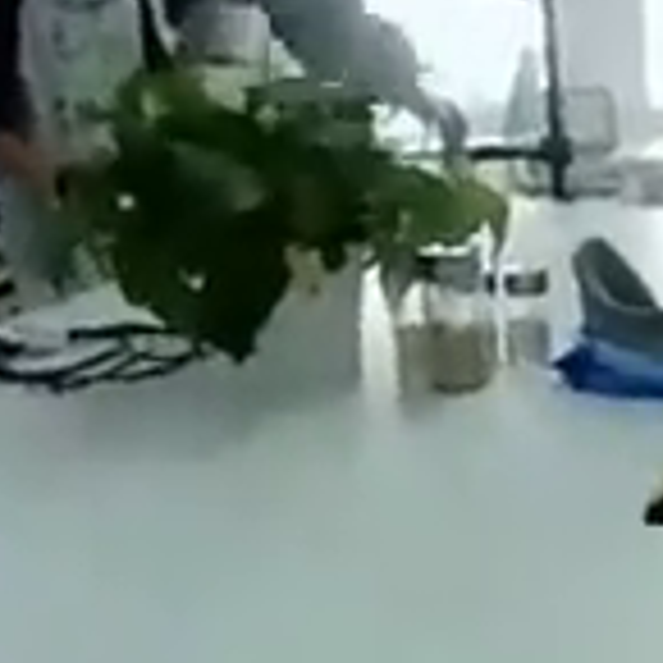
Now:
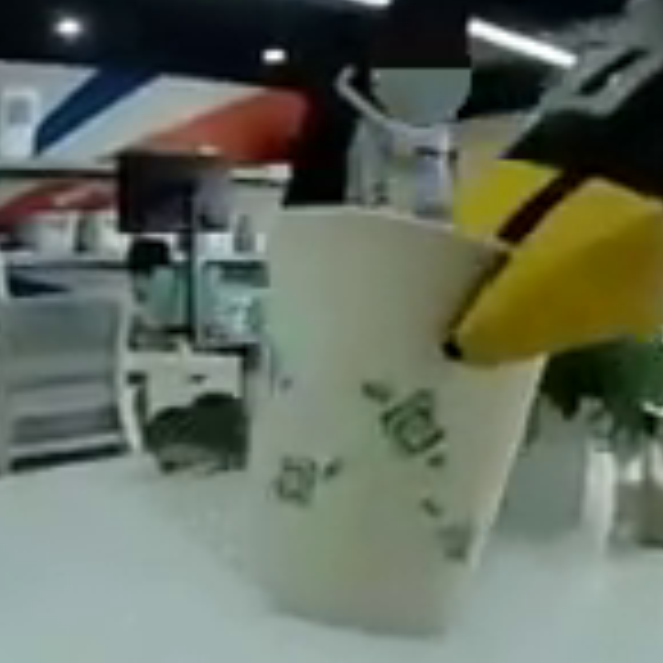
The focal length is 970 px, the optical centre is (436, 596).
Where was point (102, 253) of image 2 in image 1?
out of view
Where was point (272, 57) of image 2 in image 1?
out of view
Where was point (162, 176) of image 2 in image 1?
out of view
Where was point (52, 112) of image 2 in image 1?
out of view
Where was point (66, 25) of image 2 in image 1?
out of view
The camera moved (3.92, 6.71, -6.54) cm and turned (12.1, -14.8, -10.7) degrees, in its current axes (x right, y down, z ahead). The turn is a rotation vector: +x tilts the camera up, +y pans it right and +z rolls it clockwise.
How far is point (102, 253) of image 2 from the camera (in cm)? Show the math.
In image 1: out of view, so can't triangulate
Estimated depth ≈ 498.5 cm
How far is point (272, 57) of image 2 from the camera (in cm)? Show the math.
In image 1: out of view, so can't triangulate
Estimated depth ≈ 569.0 cm
